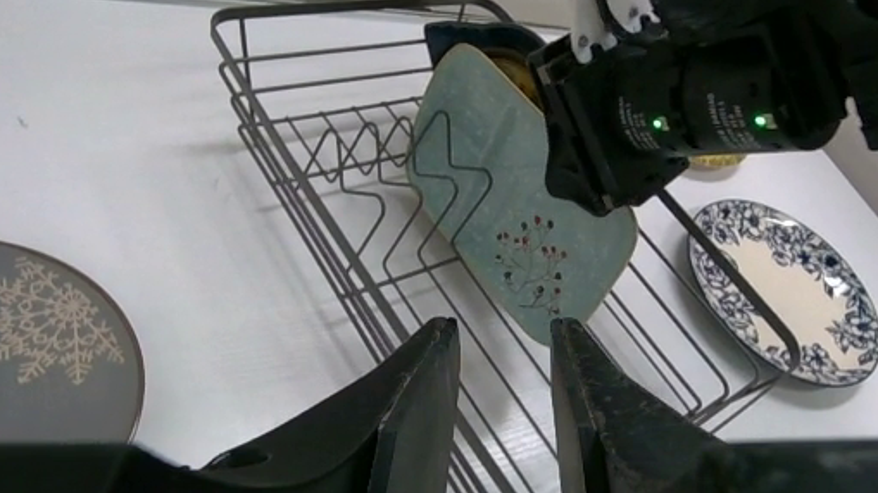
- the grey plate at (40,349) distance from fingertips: 0.352 metres
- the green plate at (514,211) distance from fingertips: 0.326 metres
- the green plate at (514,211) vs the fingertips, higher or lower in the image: higher
